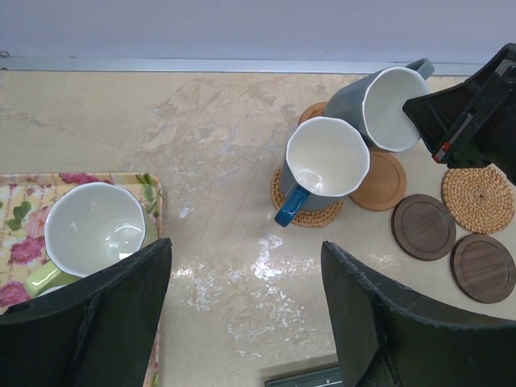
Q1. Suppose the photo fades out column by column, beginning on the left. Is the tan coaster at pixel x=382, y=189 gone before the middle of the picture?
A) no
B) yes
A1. A

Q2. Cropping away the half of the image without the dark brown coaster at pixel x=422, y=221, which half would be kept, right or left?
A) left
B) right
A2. B

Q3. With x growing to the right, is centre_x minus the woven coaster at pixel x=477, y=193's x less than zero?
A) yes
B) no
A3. A

